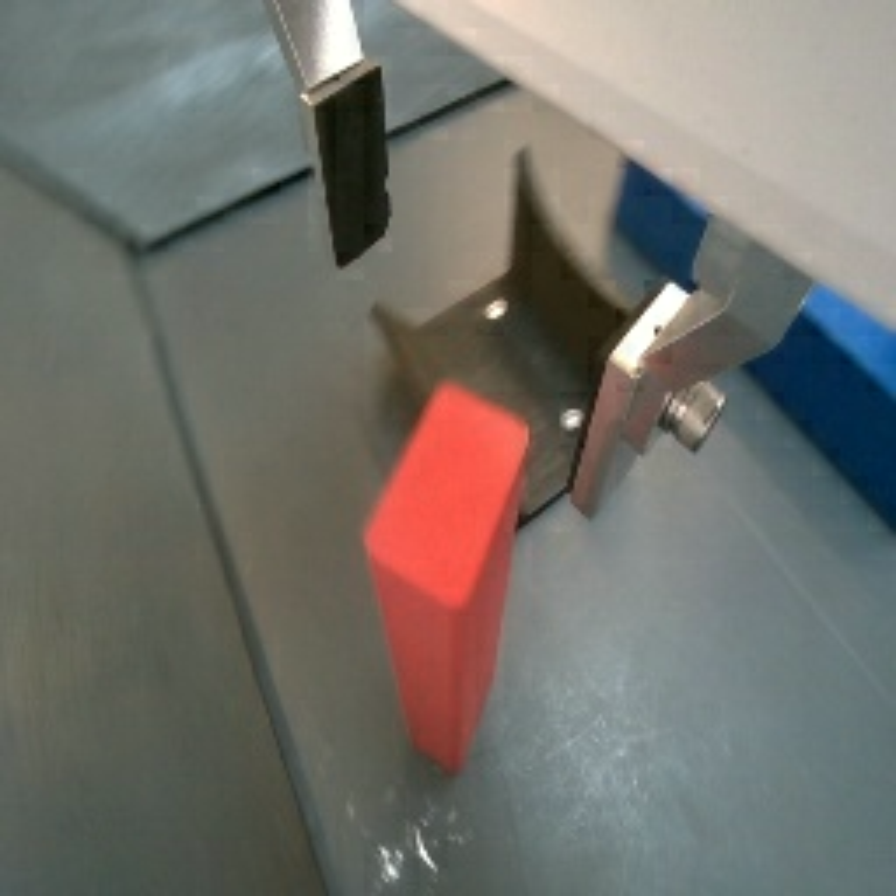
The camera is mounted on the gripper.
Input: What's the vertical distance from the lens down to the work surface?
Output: 26.4 centimetres.
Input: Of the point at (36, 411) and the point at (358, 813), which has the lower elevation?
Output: The point at (358, 813).
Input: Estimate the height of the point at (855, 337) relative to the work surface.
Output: 4.9 centimetres.
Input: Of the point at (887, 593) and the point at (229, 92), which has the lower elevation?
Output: The point at (887, 593).
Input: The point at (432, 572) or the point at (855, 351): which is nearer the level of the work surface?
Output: The point at (855, 351).
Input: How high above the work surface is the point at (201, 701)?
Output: 3.0 centimetres.
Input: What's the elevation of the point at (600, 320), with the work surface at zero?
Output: 4.4 centimetres.
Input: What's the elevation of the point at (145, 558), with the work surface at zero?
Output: 3.6 centimetres.
